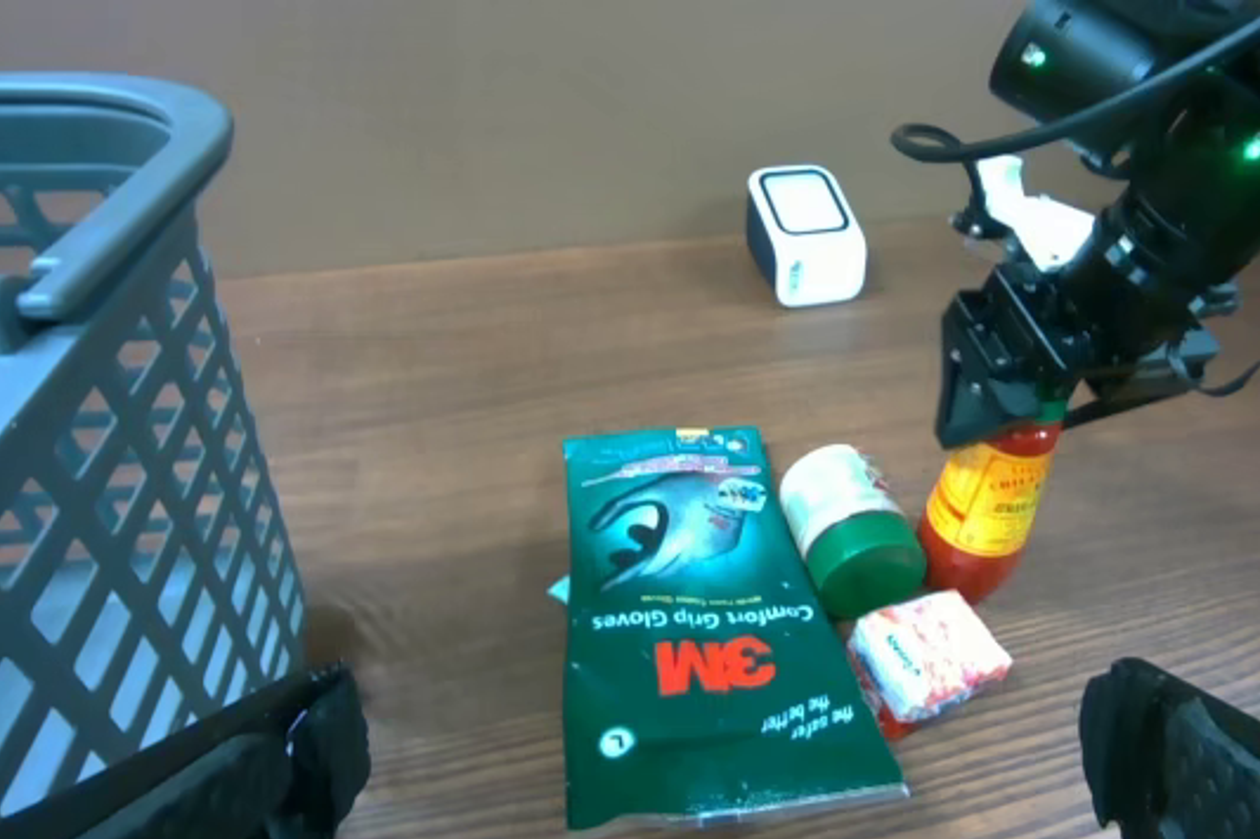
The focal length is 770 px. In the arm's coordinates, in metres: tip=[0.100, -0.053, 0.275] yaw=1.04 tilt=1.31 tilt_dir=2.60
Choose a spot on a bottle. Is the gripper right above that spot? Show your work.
Bottle: at (982, 504)
Spot straight below the gripper: below the picture
Offset right in the picture ≈ 0.146 m
Offset up in the picture ≈ 0.241 m
Picture right, in the arm's axes = (cos(yaw), sin(yaw)) = (cos(1.04), sin(1.04)) = (0.506, 0.862)
Picture up, in the arm's axes = (-sin(yaw), cos(yaw)) = (-0.862, 0.506)
Move = offset right × picture right + offset up × picture up = 0.146 × (0.506, 0.862) + 0.241 × (-0.862, 0.506) = (-0.134, 0.248) m
New position = tip + move = (0.100, -0.053) + (-0.134, 0.248) = (-0.034, 0.195) m
Distance to move = √((-0.134)² + 0.248²) = 0.282 m
Lined up (within 0.02 m)? 0.282 ≥ 0.02, so no
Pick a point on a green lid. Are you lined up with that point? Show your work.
Green lid: at (866, 558)
Spot straight below the gripper: below the picture
Offset right in the picture ≈ 0.085 m
Offset up in the picture ≈ 0.221 m
Picture right, in the arm's axes = (cos(yaw), sin(yaw)) = (cos(1.04), sin(1.04)) = (0.506, 0.862)
Picture up, in the arm's axes = (-sin(yaw), cos(yaw)) = (-0.862, 0.506)
Move = offset right × picture right + offset up × picture up = 0.085 × (0.506, 0.862) + 0.221 × (-0.862, 0.506) = (-0.147, 0.185) m
New position = tip + move = (0.100, -0.053) + (-0.147, 0.185) = (-0.047, 0.132) m
Distance to move = √((-0.147)² + 0.185²) = 0.236 m
Lined up (within 0.02 m)? 0.236 ≥ 0.02, so no
